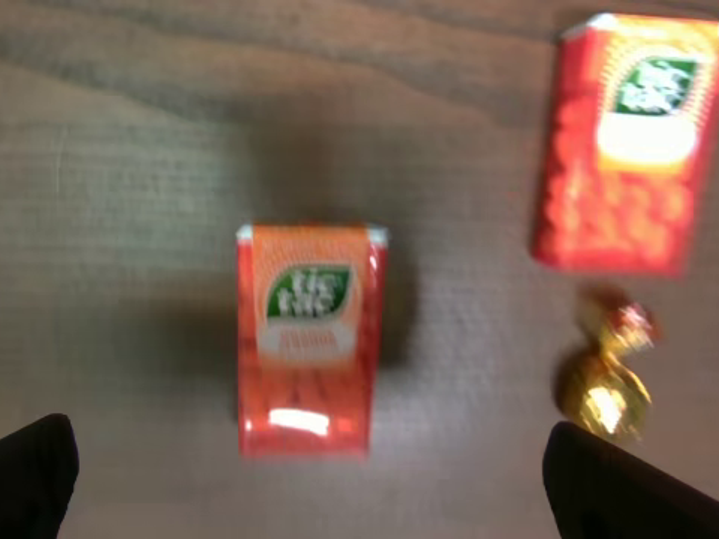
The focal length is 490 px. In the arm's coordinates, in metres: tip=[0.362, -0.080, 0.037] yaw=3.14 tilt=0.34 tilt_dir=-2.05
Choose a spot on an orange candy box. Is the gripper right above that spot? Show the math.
Orange candy box: at (303, 337)
Going straight down, the gripper lands at: (287, 377)
Error right in the image ≈ 0.005 m
Error up in the image ≈ 0.011 m
Image right, in the arm's axes = (cos(yaw), sin(yaw)) = (cos(3.14), sin(3.14)) = (-1.000, 0.002)
Image up, in the arm's axes = (-sin(yaw), cos(yaw)) = (-0.002, -1.000)
Move = error right × image right + error up × image up = 0.005 × (-1.000, 0.002) + 0.011 × (-0.002, -1.000) = (-0.005, -0.011) m
Target = tip + move = (0.362, -0.080) + (-0.005, -0.011) = (0.357, -0.091) m
Length of the move = √((-0.005)² + (-0.011)²) = 0.012 m
Lined up (within 0.02 m)? 0.012 < 0.02, so yes
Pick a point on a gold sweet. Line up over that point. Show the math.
Gold sweet: at (610, 376)
Going straight down, the gripper lands at: (287, 377)
Error right in the image ≈ 0.096 m
Error up in the image ≈ -0.004 m
Image right, in the arm's axes = (cos(yaw), sin(yaw)) = (cos(3.14), sin(3.14)) = (-1.000, 0.002)
Image up, in the arm's axes = (-sin(yaw), cos(yaw)) = (-0.002, -1.000)
Move = error right × image right + error up × image up = 0.096 × (-1.000, 0.002) + (-0.004) × (-0.002, -1.000) = (-0.096, 0.004) m
Target = tip + move = (0.362, -0.080) + (-0.096, 0.004) = (0.266, -0.076) m
Length of the move = √((-0.096)² + 0.004²) = 0.096 m
Lined up before the move (within 0.02 m)? 0.096 ≥ 0.02, so no
